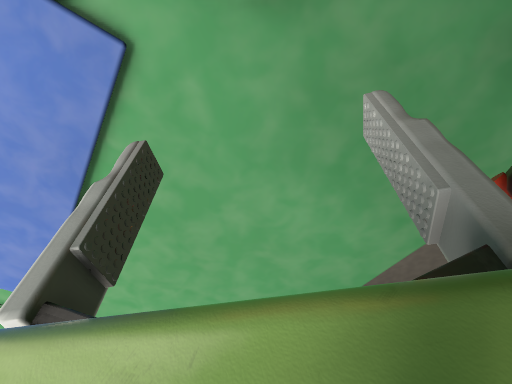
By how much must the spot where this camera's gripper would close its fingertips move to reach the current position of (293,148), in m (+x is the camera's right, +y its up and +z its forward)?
(0.043, 0.022, 0.180)

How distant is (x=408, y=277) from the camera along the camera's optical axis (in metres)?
1.679

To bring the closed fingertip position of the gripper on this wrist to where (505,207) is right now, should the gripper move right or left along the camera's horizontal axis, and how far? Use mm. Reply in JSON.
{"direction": "right", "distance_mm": 58}

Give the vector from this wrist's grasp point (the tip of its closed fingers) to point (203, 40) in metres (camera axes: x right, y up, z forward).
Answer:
(-0.045, 0.107, 0.112)

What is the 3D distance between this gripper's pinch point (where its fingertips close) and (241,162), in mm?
193

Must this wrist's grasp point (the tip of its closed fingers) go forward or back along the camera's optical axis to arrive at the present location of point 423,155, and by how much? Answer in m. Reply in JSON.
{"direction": "back", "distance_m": 0.056}

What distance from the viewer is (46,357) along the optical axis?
0.161 feet

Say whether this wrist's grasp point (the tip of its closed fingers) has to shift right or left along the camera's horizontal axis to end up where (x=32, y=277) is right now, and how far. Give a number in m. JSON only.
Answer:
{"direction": "left", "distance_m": 0.063}

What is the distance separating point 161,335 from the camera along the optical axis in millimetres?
47

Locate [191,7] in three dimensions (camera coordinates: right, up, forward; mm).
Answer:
(-53, 153, 241)

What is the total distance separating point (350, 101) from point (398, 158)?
21.3cm

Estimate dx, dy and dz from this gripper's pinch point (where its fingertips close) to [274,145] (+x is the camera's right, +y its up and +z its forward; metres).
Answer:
(0.022, 0.025, 0.178)

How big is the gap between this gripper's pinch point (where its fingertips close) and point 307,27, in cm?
16.2

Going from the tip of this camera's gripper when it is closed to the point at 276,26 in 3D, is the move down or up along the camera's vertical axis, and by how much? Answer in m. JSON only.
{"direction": "up", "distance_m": 0.115}

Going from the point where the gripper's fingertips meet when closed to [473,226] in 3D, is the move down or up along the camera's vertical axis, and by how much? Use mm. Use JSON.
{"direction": "down", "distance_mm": 35}

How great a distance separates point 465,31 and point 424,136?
0.234 m

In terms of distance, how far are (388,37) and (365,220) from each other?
22.5 centimetres

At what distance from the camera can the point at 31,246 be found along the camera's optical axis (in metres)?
0.414

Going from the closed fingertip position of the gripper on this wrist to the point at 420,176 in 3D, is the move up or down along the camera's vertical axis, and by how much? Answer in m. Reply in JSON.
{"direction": "down", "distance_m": 0.022}

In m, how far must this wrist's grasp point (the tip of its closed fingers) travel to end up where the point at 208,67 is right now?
0.161
